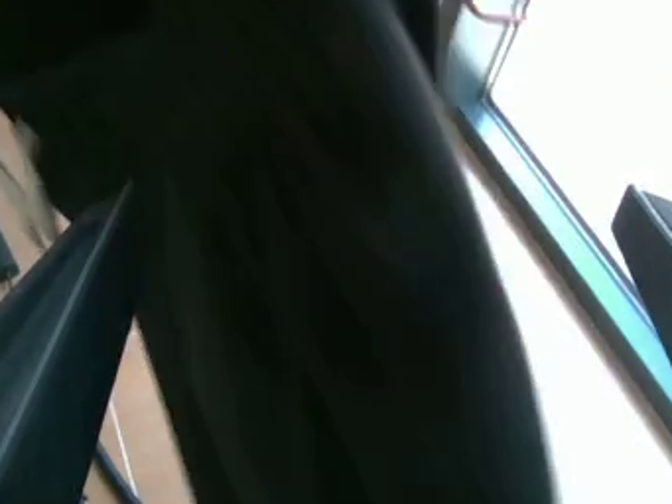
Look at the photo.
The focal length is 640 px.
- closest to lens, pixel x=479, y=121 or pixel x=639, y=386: pixel x=639, y=386
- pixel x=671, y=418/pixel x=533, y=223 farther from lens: pixel x=533, y=223
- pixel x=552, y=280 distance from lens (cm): 131
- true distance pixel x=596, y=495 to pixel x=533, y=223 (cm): 56
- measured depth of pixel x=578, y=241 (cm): 134
